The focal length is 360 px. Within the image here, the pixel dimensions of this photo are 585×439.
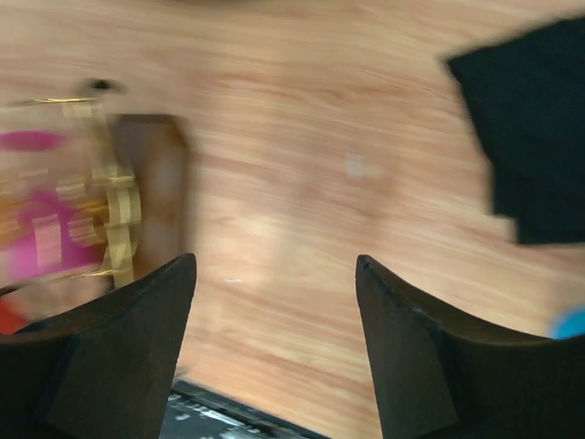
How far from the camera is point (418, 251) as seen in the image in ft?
1.174

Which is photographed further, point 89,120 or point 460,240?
point 89,120

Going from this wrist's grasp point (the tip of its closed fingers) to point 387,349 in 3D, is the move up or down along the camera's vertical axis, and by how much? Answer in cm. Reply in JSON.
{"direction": "down", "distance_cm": 2.0}

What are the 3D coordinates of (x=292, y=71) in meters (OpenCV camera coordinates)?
(0.002, -0.158, 0.386)

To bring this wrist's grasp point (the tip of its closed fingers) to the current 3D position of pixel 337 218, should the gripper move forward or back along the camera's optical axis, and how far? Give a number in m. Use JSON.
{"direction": "forward", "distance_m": 0.229}

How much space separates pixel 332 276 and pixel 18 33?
53.6 centimetres

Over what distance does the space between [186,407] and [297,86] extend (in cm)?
40.3

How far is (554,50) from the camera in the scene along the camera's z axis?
29.5cm

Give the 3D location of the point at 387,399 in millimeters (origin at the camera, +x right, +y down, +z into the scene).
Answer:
(29, 54, 105)

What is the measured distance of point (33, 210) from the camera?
374 mm

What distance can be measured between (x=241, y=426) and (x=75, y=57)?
51.2cm

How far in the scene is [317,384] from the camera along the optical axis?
1.284ft

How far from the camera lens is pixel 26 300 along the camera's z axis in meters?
0.494

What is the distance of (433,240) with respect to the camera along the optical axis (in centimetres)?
35.3

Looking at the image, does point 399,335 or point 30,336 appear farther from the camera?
point 399,335

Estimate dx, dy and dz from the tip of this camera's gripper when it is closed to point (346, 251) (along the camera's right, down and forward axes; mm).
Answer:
(67, 17, 228)

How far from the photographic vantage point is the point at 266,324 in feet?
1.328

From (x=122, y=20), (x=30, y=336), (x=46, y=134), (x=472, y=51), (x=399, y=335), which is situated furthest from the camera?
(x=46, y=134)

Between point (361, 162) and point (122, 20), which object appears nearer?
point (361, 162)

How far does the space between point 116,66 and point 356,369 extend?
463 mm

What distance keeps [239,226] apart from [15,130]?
1.194ft

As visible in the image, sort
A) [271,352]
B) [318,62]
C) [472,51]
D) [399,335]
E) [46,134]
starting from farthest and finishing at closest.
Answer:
[46,134], [271,352], [318,62], [472,51], [399,335]

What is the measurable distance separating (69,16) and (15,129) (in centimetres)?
17.3

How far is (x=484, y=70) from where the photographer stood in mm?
315

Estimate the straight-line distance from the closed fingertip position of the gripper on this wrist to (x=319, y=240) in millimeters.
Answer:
239

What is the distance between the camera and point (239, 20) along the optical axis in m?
0.399

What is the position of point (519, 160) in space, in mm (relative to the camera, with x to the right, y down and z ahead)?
(204, -50, 312)
